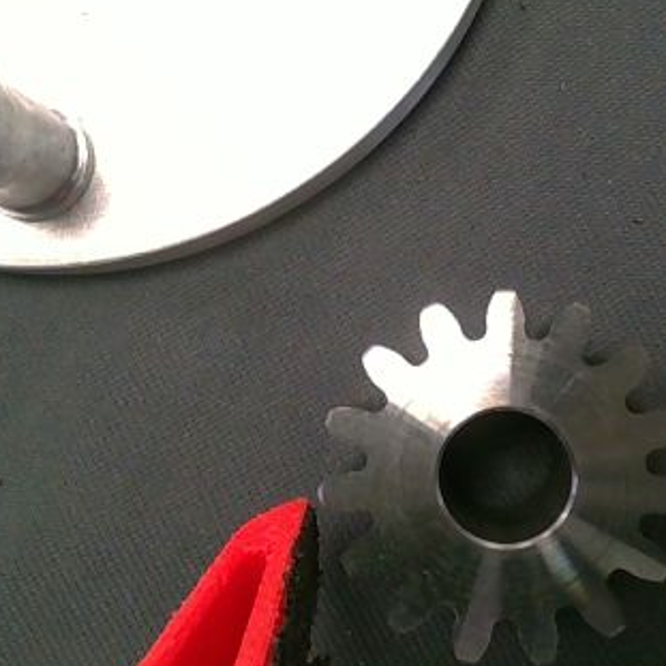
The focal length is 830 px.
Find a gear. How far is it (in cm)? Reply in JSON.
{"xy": [508, 487], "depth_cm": 10.8}
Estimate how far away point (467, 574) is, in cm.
8.7
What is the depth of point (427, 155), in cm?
11.6
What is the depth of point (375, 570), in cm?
8.7
